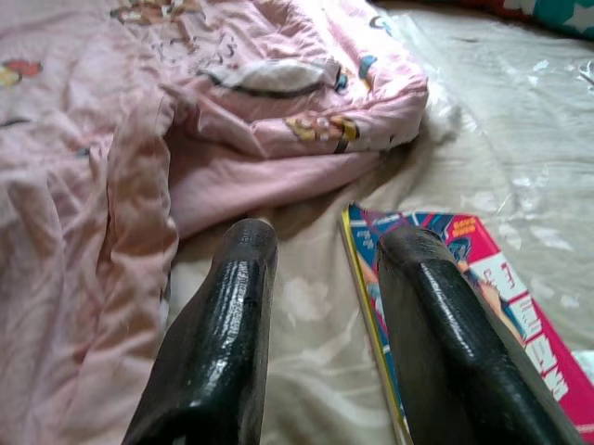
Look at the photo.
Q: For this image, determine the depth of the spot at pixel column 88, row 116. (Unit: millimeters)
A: 378 mm
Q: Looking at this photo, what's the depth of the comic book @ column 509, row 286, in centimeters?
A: 32.0 cm
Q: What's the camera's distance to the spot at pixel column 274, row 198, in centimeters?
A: 34.3 cm
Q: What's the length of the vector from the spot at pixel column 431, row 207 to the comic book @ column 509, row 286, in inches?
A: 4.4 in
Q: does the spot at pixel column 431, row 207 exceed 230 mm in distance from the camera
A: yes
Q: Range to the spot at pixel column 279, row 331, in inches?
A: 10.4 in
